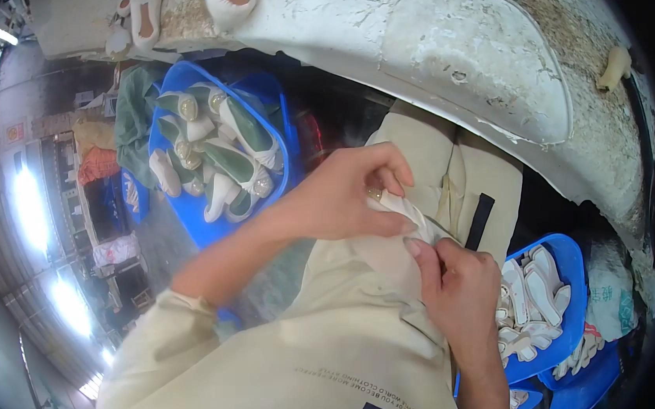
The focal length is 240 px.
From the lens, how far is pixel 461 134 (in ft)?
1.165

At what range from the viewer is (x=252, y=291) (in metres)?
1.517

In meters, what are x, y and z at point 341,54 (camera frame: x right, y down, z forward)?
(0.021, -0.171, 0.238)

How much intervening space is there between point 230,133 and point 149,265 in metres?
3.114

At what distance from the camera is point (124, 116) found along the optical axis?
747mm

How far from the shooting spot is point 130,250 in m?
2.498

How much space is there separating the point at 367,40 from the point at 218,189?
610 millimetres

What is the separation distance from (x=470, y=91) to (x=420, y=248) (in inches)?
6.56

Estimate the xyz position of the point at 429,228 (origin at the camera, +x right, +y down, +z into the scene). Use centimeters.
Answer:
(11.3, 2.5, 24.8)

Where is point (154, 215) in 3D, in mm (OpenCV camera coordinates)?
(-1796, 100, 2048)

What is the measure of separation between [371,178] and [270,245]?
131 mm

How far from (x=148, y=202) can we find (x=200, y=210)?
181.9cm

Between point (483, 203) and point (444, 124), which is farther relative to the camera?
point (444, 124)

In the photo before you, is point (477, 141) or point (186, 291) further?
point (477, 141)

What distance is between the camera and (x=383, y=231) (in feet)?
0.723

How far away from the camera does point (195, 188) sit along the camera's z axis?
31.63 inches

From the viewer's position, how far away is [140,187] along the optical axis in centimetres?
196.1

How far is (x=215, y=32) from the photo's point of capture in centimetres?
26.9

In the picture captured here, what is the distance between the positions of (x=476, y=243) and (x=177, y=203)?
92.9 cm

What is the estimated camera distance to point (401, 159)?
230mm
